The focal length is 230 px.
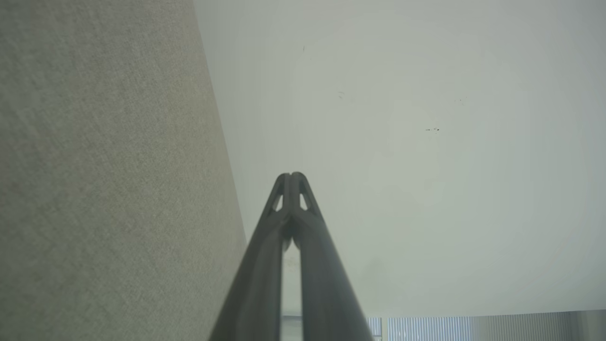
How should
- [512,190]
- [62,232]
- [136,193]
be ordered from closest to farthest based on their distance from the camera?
1. [62,232]
2. [136,193]
3. [512,190]

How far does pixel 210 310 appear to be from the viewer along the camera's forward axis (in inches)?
12.83

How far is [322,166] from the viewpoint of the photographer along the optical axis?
0.692 meters

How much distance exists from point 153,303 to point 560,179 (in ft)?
3.667

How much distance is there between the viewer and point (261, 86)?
0.559m

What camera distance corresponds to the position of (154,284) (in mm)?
207

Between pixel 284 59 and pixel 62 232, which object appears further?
pixel 284 59

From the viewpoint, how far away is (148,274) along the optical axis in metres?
0.200

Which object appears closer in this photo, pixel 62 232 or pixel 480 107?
pixel 62 232

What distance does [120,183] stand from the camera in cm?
17.1

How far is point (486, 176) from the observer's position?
0.716 metres

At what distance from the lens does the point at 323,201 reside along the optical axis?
763mm

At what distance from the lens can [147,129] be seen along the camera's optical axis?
200 millimetres

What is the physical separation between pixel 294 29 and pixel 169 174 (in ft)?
1.349

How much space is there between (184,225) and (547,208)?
1.144m

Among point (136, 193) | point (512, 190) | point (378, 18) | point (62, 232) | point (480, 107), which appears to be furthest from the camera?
point (512, 190)

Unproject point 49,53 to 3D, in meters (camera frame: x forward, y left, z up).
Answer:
(0.120, 0.139, 0.061)

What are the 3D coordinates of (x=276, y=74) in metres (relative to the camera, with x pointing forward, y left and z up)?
(0.542, 0.057, 0.210)

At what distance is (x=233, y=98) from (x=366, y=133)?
0.359 m

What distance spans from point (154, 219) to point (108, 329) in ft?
0.281

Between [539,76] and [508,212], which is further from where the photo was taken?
[508,212]

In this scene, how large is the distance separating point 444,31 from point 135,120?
0.598m

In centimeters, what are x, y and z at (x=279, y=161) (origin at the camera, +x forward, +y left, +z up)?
(68.0, 6.3, 0.6)
